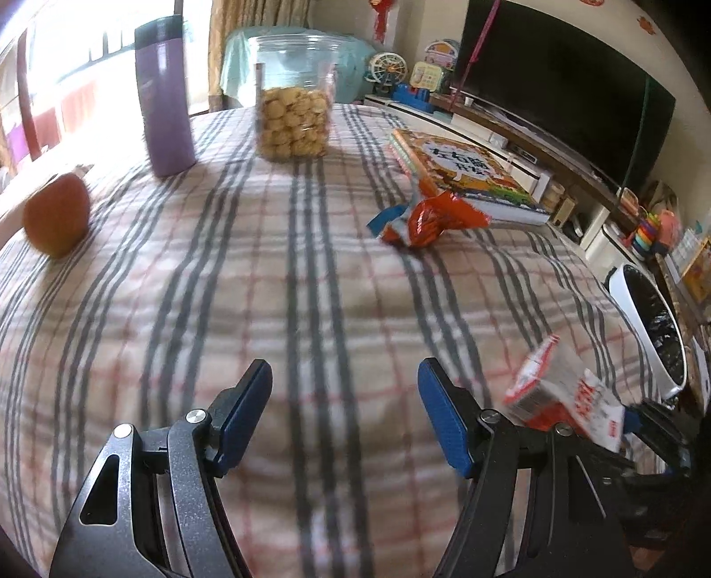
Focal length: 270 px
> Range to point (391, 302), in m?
Approximately 0.17 m.
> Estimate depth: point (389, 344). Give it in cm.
It's about 15 cm away.
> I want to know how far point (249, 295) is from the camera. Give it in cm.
It's about 16 cm away.
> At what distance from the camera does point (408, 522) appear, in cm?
I'd estimate 9 cm.
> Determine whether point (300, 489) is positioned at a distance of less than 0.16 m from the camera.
Yes.
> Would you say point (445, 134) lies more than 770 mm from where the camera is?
Yes.
